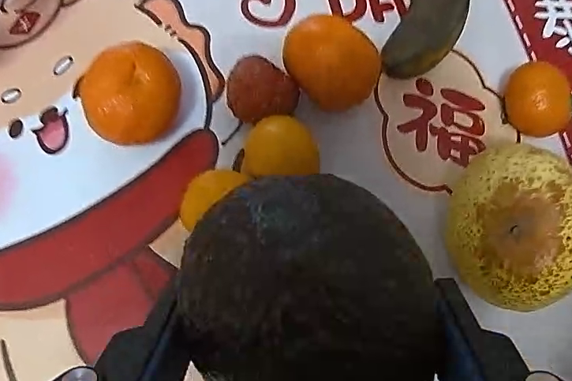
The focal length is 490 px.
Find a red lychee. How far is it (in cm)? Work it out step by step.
Location: (263, 87)
Opposite edges: (226, 97), (291, 79)
Size in pixels = sqrt((291 - 226)^2 + (97 - 79)^2) = 67 px
Physical size ≈ 2.9 cm
Depth = focal length * physical size / size in pixels = 490 * 2.9 / 67 = 21.2 cm
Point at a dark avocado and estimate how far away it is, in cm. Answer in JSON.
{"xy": [308, 318], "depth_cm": 8.1}
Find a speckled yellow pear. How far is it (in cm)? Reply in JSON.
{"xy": [521, 235], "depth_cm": 17.4}
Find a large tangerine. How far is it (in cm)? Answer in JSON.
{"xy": [135, 95], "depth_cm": 18.8}
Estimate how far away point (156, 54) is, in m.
0.198
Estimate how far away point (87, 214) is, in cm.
20.2
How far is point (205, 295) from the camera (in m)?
0.086
